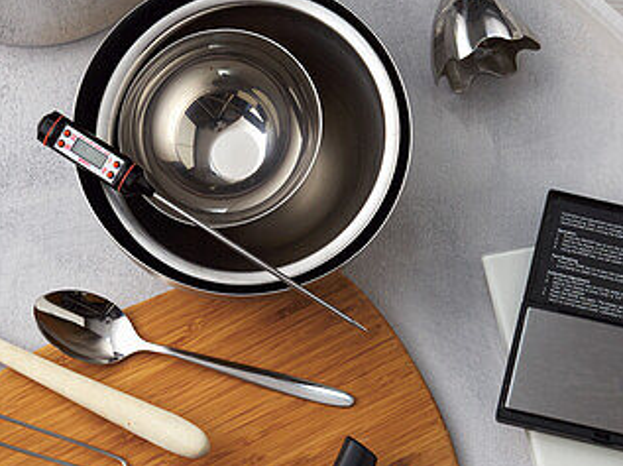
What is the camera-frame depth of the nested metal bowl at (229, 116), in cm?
100.7
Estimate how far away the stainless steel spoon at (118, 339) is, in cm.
102.3
